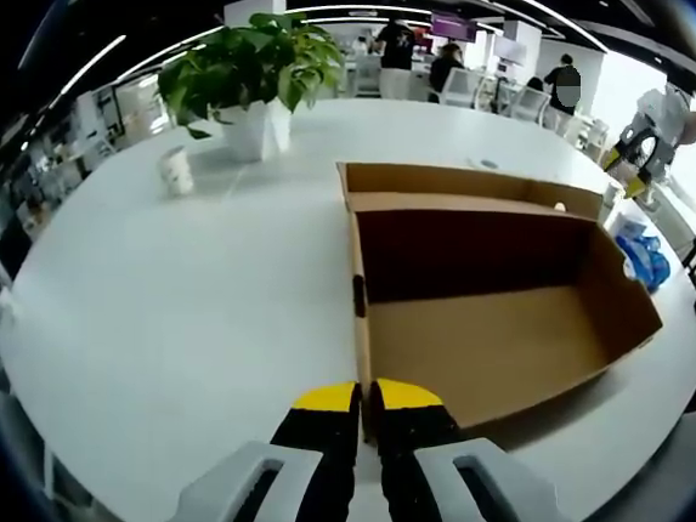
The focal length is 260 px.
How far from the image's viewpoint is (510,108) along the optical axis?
2189 millimetres

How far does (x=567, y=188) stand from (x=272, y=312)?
15.53 inches

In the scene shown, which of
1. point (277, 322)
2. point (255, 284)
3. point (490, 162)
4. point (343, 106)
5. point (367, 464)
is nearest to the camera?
point (367, 464)

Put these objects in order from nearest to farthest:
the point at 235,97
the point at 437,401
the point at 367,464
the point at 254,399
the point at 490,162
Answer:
the point at 437,401, the point at 367,464, the point at 254,399, the point at 235,97, the point at 490,162

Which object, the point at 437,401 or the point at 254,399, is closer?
the point at 437,401

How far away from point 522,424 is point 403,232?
0.644 ft

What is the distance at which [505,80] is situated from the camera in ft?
7.771

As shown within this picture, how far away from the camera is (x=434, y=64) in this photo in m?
2.062

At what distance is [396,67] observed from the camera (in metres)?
2.091

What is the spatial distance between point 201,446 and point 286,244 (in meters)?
0.236

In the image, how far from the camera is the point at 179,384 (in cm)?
18.3

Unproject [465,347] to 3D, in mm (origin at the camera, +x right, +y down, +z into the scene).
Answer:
(101, 75, 197)

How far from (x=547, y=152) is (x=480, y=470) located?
895mm

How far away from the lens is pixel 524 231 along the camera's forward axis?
20.2 centimetres

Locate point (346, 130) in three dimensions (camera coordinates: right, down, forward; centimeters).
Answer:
(-0.8, -32.0, 57.4)

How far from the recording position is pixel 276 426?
0.164 m

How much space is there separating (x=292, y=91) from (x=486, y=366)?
0.414m

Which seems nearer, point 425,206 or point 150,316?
point 425,206

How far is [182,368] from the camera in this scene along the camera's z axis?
0.194 metres

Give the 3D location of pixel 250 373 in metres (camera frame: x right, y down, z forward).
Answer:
(-0.085, 0.095, 0.195)

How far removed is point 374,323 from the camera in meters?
0.220

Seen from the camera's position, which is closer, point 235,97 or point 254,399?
point 254,399

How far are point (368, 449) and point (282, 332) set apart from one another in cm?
12.6
